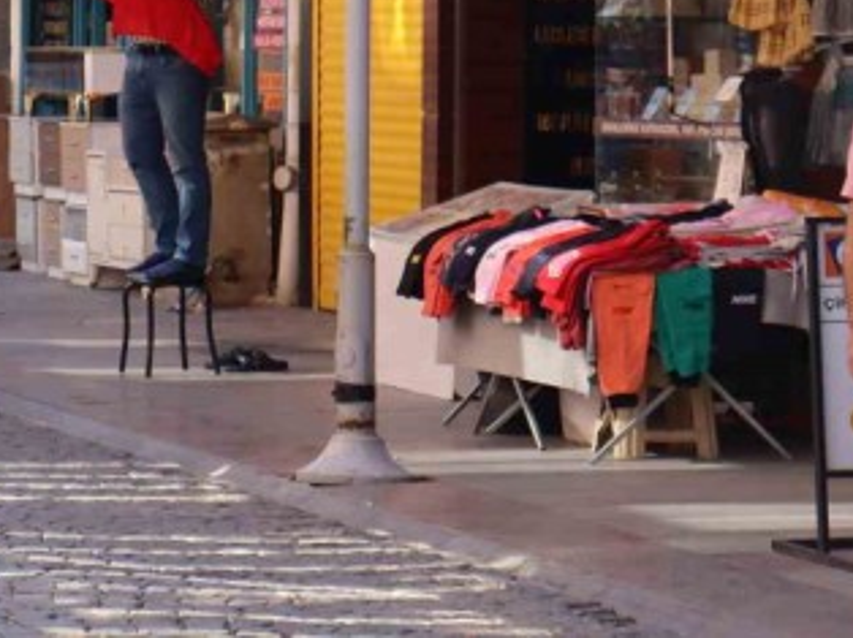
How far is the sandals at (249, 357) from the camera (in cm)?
1561.7
